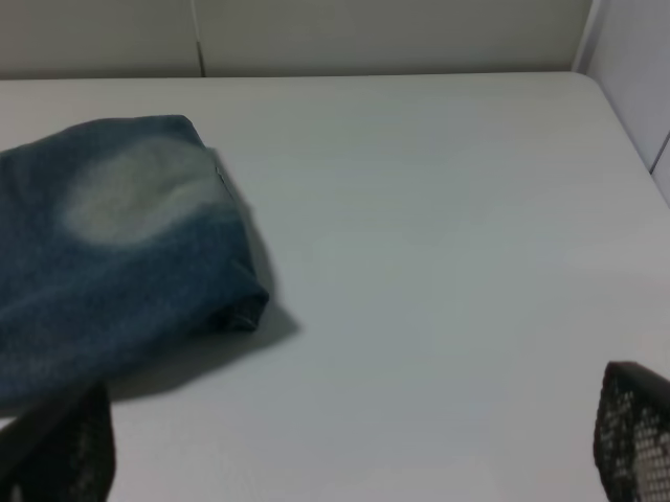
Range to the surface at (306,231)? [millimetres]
I'd estimate 512 millimetres.
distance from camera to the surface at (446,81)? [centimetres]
The depth is 66 centimetres.
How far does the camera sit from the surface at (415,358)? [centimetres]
The camera is 43 centimetres from the surface at (415,358).
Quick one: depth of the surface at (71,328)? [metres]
The surface at (71,328) sits about 0.40 metres away.
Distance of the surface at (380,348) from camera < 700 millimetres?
Yes
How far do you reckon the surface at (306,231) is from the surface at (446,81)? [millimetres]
Somewhere around 260 millimetres.
